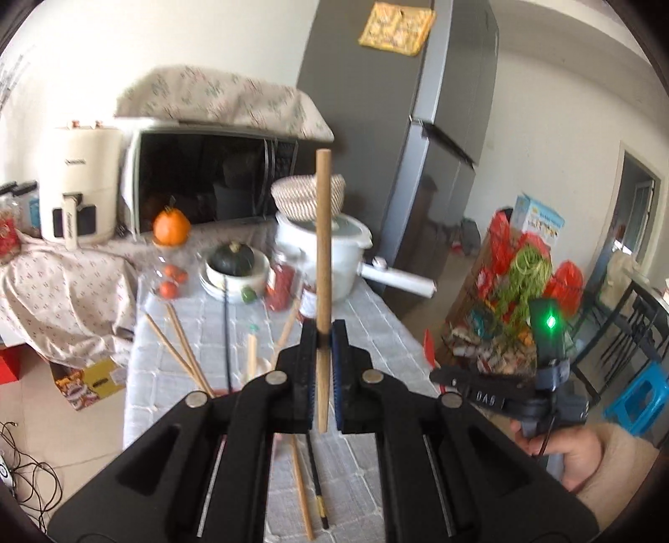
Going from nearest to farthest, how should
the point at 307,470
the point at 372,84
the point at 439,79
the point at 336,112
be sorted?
the point at 307,470
the point at 439,79
the point at 372,84
the point at 336,112

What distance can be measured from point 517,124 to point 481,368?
2.822 meters

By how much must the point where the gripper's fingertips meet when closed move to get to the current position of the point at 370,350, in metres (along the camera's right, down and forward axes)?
(0.100, 0.150, 0.385)

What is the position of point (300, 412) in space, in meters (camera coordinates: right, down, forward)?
(-0.007, 0.045, 0.068)

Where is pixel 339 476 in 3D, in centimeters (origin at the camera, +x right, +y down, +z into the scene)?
(2.3, 29.2, 26.1)

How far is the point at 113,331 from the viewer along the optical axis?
0.495 m

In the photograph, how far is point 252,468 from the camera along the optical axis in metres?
0.044

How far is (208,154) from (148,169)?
0.148m

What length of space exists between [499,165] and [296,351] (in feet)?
10.091

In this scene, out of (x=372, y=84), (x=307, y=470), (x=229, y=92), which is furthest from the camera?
(x=372, y=84)

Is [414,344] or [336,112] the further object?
[336,112]

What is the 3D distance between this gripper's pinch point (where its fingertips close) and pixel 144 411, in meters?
0.351

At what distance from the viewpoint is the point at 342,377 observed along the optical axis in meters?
0.077

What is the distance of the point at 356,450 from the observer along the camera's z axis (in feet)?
0.997

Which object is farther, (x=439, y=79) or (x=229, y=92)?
(x=439, y=79)

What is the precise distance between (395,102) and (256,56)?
1.816 ft

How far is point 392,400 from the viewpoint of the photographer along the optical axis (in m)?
0.066

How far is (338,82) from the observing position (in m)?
0.745

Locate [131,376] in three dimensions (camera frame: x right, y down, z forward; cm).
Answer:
(-32.2, 19.2, 31.2)

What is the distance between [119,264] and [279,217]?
1.350 feet

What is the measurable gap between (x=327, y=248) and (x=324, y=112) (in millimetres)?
884

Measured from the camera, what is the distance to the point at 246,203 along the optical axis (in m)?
0.683

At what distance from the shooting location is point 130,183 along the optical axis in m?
0.439

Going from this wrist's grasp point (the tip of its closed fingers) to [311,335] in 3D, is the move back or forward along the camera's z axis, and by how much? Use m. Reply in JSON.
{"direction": "back", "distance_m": 0.027}

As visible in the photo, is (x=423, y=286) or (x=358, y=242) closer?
(x=358, y=242)

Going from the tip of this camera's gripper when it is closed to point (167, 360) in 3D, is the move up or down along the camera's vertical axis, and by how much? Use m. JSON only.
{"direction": "down", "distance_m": 0.134}

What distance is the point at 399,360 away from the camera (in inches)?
19.62
